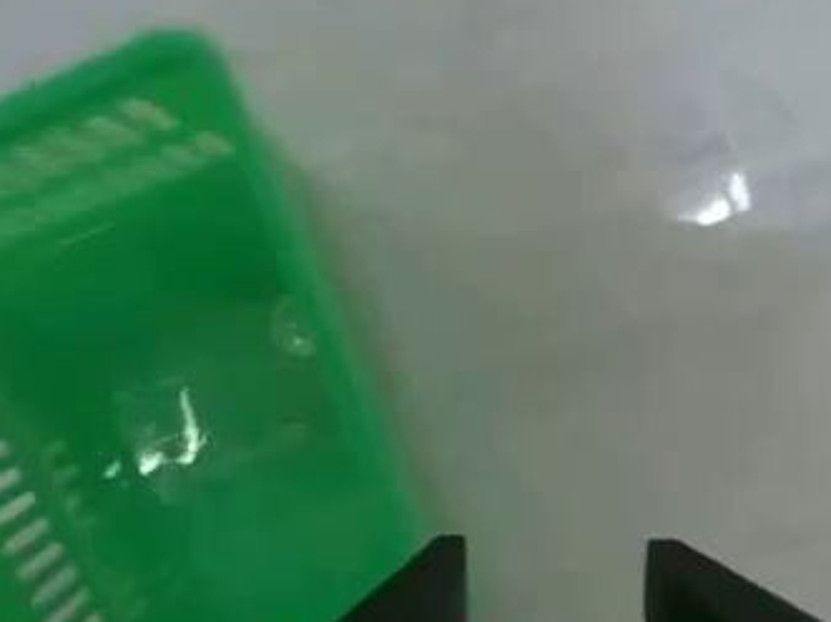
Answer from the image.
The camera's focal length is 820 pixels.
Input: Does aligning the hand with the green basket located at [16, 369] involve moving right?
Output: Nope.
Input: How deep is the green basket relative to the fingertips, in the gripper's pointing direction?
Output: 99 mm.
